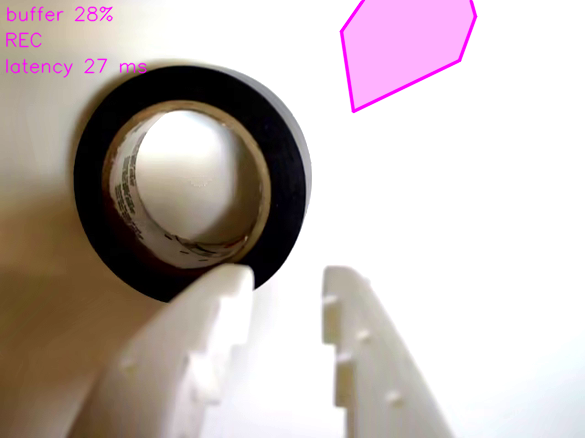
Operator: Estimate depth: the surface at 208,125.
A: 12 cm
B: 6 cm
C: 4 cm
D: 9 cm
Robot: A
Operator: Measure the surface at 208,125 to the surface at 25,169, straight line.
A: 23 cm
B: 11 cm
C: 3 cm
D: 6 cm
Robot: B
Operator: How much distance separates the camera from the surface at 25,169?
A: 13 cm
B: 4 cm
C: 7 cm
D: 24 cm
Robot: A
